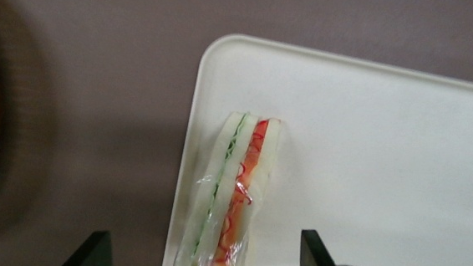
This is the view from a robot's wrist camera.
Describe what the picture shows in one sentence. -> A plastic-wrapped sandwich with green and red fillings lies on a white tray on a brownish-grey surface, with dark gripper tips at the bottom edge.
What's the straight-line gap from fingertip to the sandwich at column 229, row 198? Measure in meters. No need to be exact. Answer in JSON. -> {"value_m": 0.11}
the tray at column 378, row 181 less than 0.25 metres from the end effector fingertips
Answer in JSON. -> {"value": true}
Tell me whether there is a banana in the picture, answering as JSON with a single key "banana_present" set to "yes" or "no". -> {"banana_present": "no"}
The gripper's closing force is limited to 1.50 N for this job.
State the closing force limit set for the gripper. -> 1.50 N
